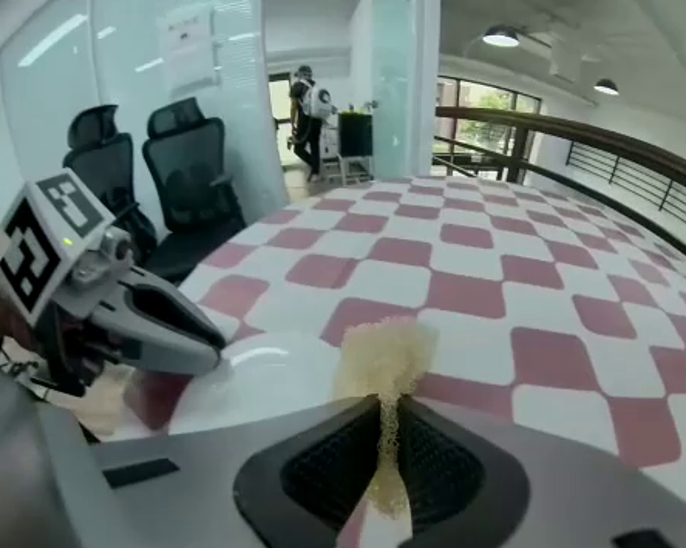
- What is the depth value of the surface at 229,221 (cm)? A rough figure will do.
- 131 centimetres or so.
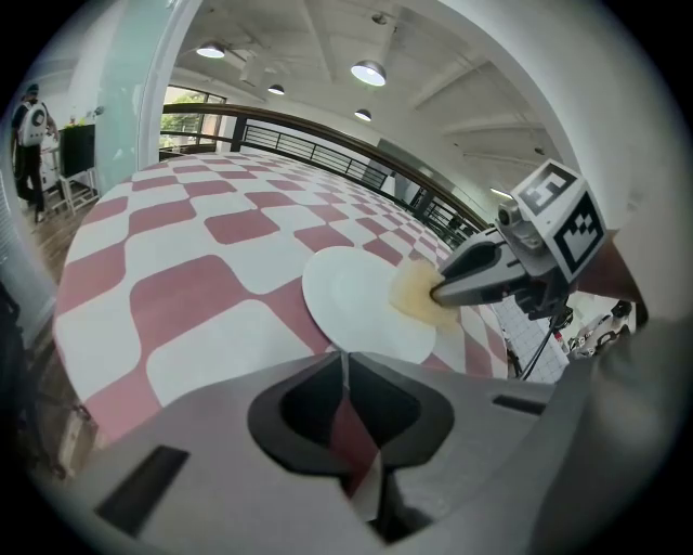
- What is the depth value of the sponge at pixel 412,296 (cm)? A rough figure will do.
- 17 centimetres or so.
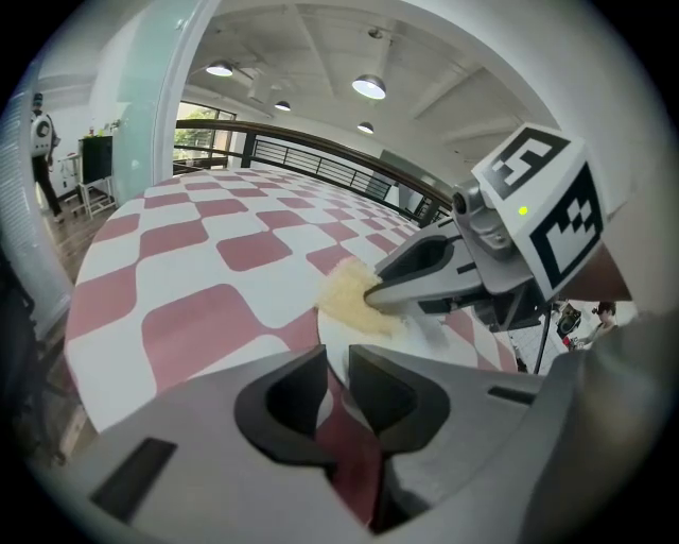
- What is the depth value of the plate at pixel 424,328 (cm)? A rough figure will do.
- 18 centimetres or so.
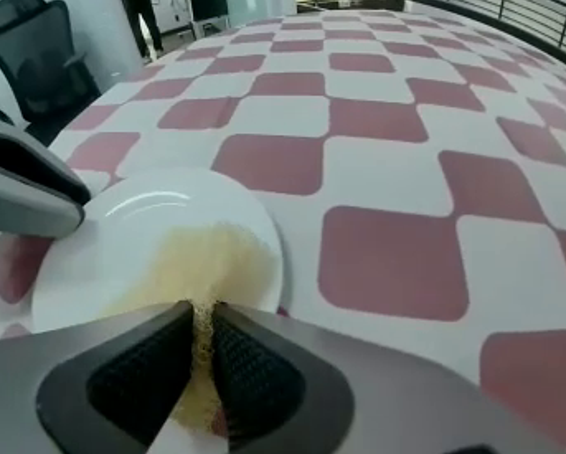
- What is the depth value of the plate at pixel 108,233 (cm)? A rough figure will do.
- 14 centimetres or so.
